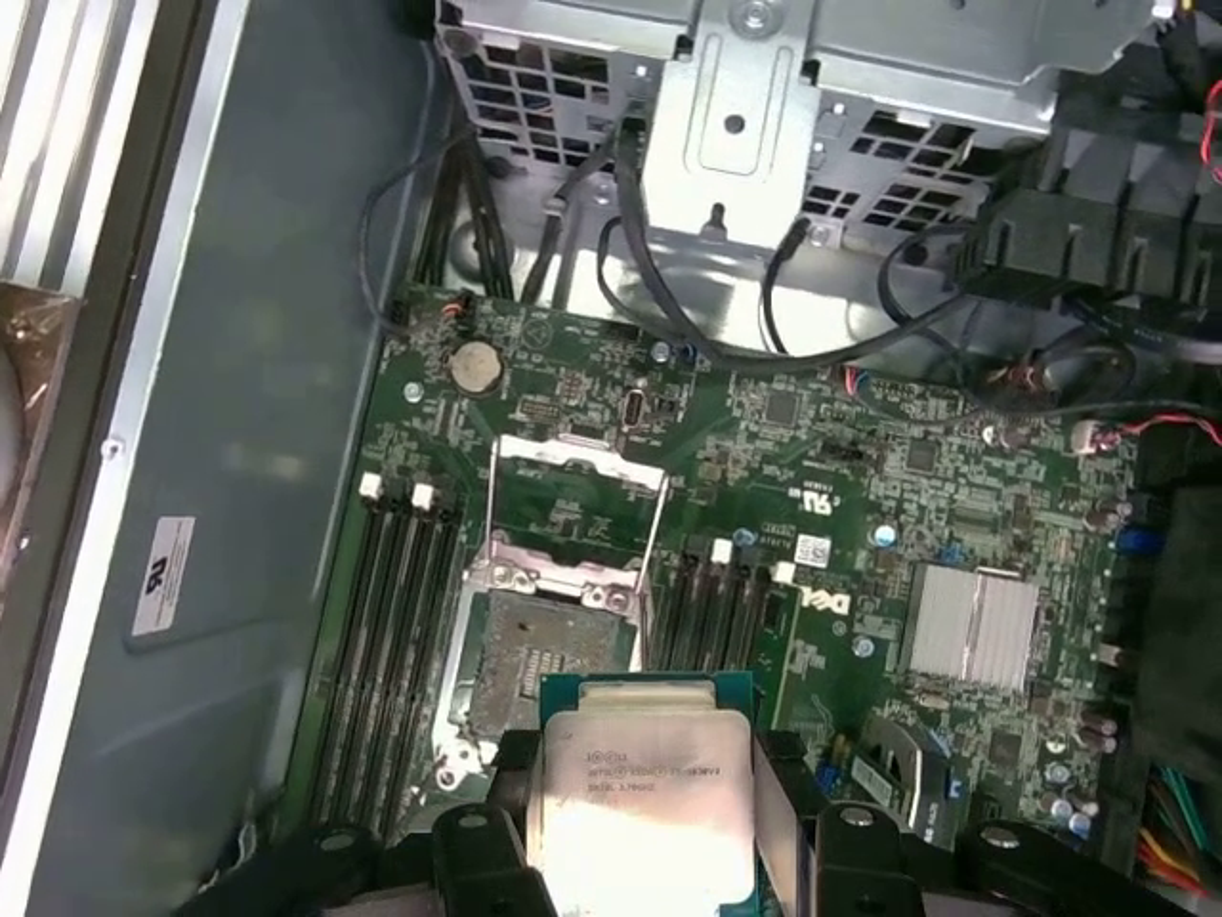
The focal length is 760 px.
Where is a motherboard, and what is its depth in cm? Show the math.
Location: (579, 497)
Edges: (336, 553), (1095, 694)
Span in pixels = √((1095 - 336)² + (694 - 553)²) = 772 px
Real span ≈ 30.3 cm
Distance = focal length × real span / span in pixels = 760 × 30.3 / 772 = 29.8 cm
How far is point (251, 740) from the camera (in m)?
0.268
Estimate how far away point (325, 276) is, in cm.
24.9
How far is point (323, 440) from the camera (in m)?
0.275
